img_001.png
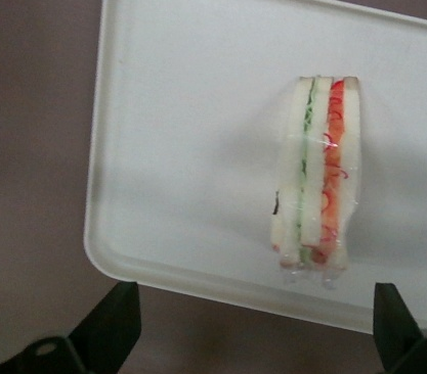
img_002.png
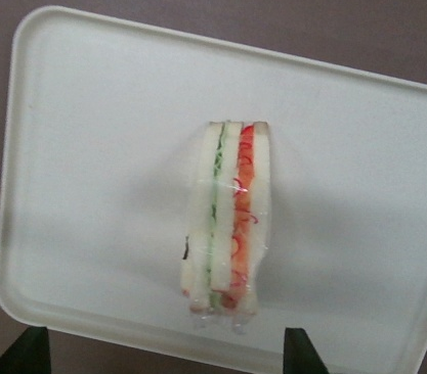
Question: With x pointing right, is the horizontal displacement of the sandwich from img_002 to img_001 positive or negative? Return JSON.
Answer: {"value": "positive"}

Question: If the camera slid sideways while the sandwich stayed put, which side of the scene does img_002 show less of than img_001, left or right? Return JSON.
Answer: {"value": "left"}

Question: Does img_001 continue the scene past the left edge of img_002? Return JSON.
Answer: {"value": "yes"}

